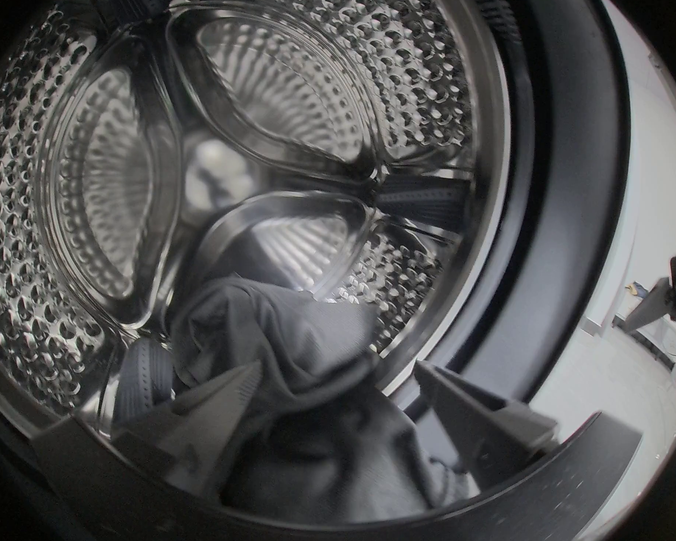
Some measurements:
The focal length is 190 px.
the point at [209, 176] range from camera = 16.5 cm.
range to the point at [338, 190] = 28.2 cm.
closer to viewer the point at [327, 351] vs the point at [252, 191] = The point at [327, 351].
depth to the point at [361, 231] = 34.8 cm.
lens-to-point at [468, 367] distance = 10.0 cm.
